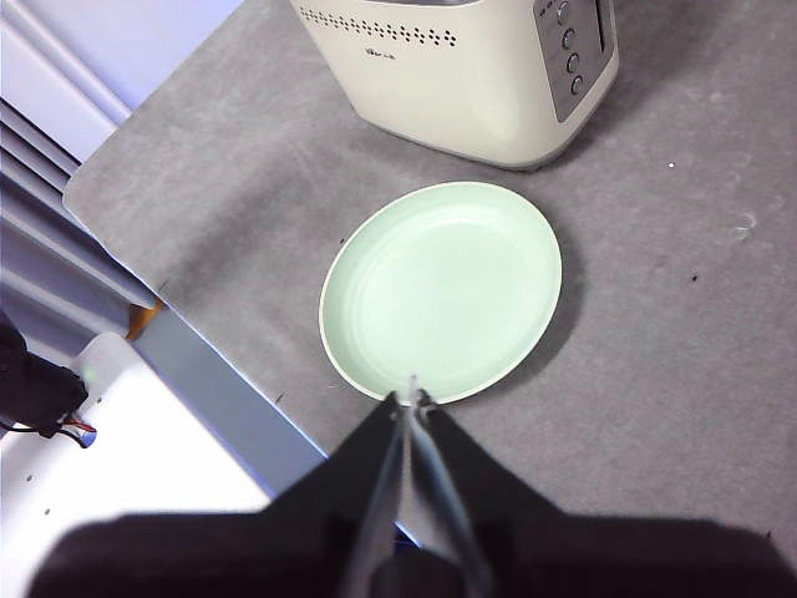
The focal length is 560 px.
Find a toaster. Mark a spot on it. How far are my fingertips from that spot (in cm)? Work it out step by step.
Where the fingertips would meet: at (407, 405), depth: about 13.4 cm
Toaster: at (473, 75), depth: about 39.8 cm
Ahead = object depth - fingertip depth = 39.8 - 13.4 = 26.4 cm
Right of the fingertips: about 4.6 cm
Down from the fingertips: about -18.3 cm
Straight-line distance = sqrt(ahead^2 + right^2 + down^2) = sqrt(26.4^2 + 4.6^2 + (-18.3)^2) = 32.5 cm
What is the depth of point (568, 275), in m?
0.420
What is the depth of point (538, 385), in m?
0.387
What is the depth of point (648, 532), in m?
0.057
